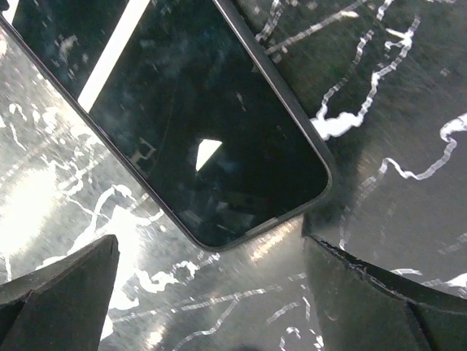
The approach-axis offset between the TCP and the phone @ 172,81 is 3.1 centimeters.
The side-to-side move that centers the gripper on the phone @ 172,81 is 1.3 centimeters left.
